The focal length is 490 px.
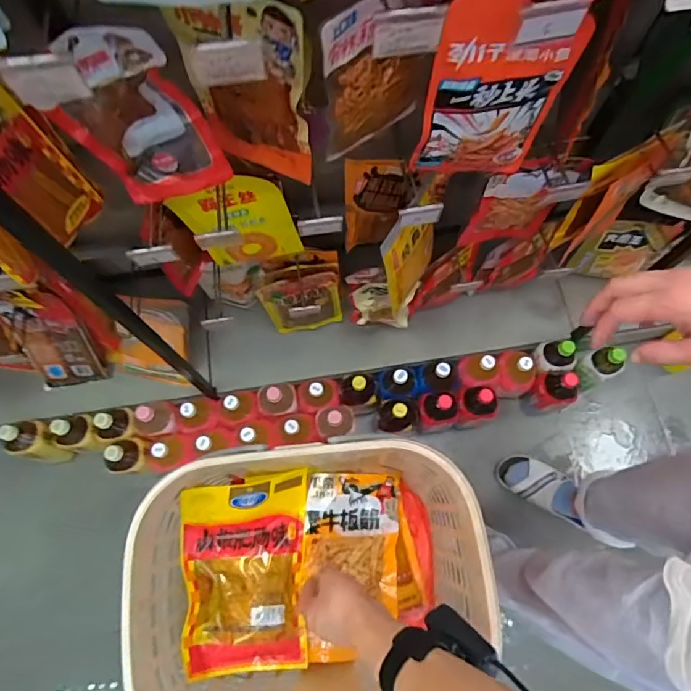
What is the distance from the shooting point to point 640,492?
0.743 m

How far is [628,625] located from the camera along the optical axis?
555 mm

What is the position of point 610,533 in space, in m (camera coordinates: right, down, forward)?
(0.546, 0.388, 1.014)

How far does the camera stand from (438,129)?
60.3 cm

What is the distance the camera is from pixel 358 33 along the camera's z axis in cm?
50.4

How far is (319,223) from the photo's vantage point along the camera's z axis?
2.185ft

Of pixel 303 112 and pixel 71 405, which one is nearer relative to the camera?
pixel 303 112

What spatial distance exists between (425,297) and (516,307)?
0.874ft

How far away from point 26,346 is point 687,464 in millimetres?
1266

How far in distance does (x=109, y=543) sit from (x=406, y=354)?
3.237 ft

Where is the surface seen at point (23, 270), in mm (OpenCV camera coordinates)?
(-424, -99, 649)

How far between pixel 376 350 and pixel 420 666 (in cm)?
88.1

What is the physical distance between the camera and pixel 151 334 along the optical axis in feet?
2.621

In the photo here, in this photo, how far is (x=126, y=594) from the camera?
1.725 ft

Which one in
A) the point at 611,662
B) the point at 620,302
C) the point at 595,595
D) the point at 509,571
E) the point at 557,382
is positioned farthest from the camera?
the point at 557,382

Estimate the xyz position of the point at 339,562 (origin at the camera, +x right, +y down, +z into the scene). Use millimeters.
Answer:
(-8, 301, 684)

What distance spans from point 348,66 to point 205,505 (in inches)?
21.41

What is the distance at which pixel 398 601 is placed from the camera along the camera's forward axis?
70.5 cm

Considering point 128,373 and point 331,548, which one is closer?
point 331,548

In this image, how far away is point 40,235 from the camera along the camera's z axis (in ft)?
1.727

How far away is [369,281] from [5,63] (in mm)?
724

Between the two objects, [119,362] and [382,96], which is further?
[119,362]

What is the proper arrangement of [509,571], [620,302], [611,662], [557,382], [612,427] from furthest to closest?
[612,427]
[557,382]
[509,571]
[611,662]
[620,302]
